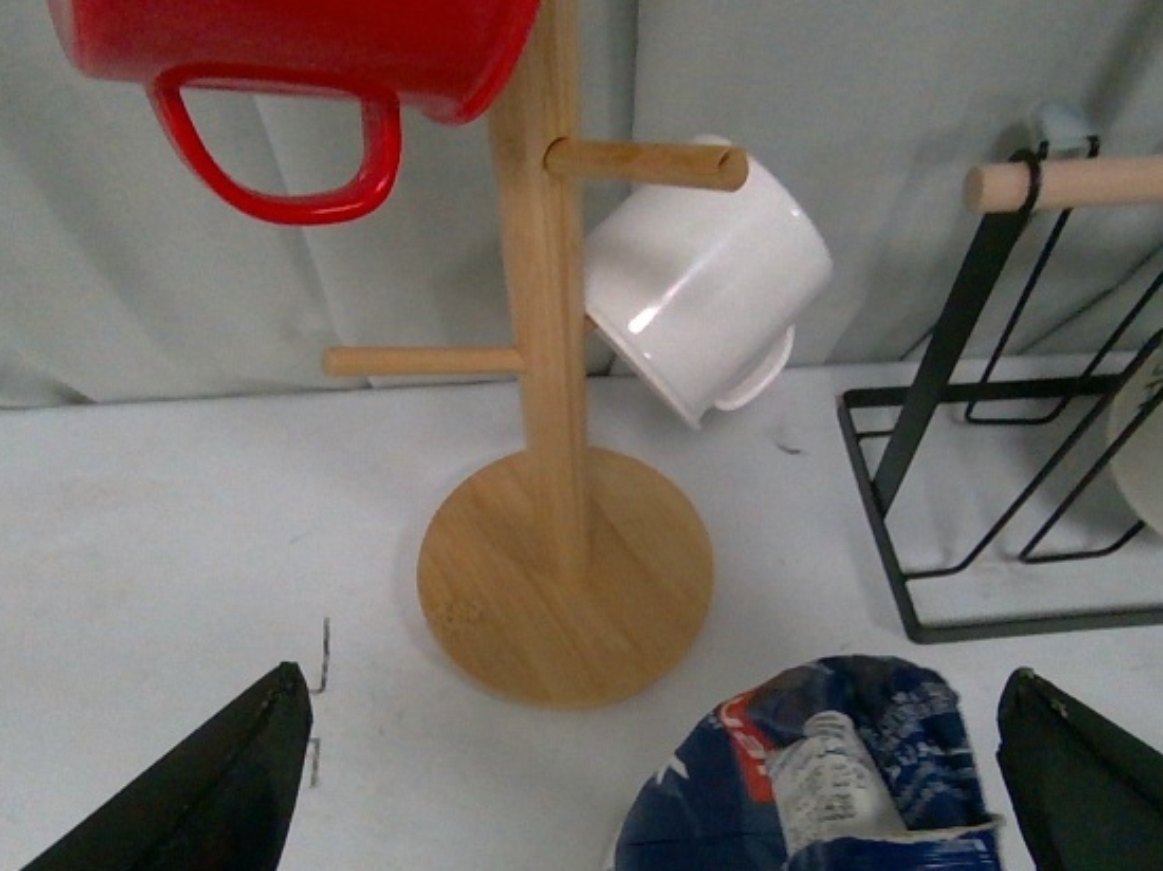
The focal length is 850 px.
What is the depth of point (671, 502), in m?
0.375
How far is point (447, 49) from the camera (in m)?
0.142
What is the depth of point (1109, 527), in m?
0.363
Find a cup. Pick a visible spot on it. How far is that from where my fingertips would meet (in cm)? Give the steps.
Where the fingertips would meet: at (634, 675), depth: about 10.2 cm
Cup: at (698, 278), depth: about 24.5 cm
Forward = object depth - fingertip depth = 24.5 - 10.2 = 14.3 cm
Right of the fingertips: about 3.1 cm
Down from the fingertips: about -8.5 cm
Straight-line distance = sqrt(forward^2 + right^2 + down^2) = sqrt(14.3^2 + 3.1^2 + (-8.5)^2) = 16.9 cm
